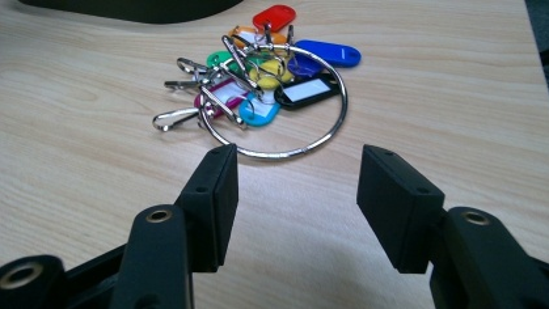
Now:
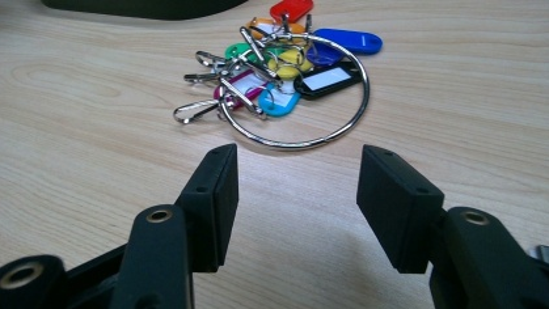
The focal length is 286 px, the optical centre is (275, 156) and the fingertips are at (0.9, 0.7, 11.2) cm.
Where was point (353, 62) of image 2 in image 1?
[332, 75]
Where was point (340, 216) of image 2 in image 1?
[316, 227]
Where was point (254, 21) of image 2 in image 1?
[237, 29]
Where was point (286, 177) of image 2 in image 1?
[264, 187]
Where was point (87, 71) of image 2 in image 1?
[63, 73]
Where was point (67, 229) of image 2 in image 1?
[37, 239]
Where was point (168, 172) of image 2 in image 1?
[146, 180]
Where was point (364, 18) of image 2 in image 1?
[344, 31]
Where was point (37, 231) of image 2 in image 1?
[4, 240]
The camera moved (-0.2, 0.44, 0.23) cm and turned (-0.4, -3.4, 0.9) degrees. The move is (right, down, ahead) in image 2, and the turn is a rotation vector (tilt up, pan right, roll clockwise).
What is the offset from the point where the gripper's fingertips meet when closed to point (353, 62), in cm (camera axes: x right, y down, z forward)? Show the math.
In image 1: (332, 75)
Lens distortion: small
Corrected for the turn = (332, 75) rotated by (0.4, 3.4, -0.9) degrees = (349, 71)
Shift in y = 71 - 62 = 9 px, too small to triangulate
Estimated depth ≈ 17.7 cm
Right of the camera = (x - centre x) * depth / focal length = (353 - 275) * 17.7 / 286 = 4.8 cm
Down from the camera = (y - centre y) * depth / focal length = (62 - 156) * 17.7 / 286 = -5.8 cm
From the fingertips = (right, down, depth) - fingertips = (4.8, -5.8, 17.7) - (0.9, 0.7, 11.2) = (3.9, -6.5, 6.5) cm
Between the fingers? no
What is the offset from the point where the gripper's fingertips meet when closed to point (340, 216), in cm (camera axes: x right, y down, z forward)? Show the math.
In image 1: (316, 227)
Lens distortion: small
Corrected for the turn = (316, 227) rotated by (0.4, 3.4, -0.9) degrees = (335, 225)
Shift in y = 225 - 216 = 9 px, too small to triangulate
Estimated depth ≈ 12.6 cm
Right of the camera = (x - centre x) * depth / focal length = (340 - 275) * 12.6 / 286 = 2.9 cm
Down from the camera = (y - centre y) * depth / focal length = (216 - 156) * 12.6 / 286 = 2.6 cm
From the fingertips = (right, down, depth) - fingertips = (2.9, 2.6, 12.6) - (0.9, 0.7, 11.2) = (2.0, 1.9, 1.4) cm
Between the fingers? no
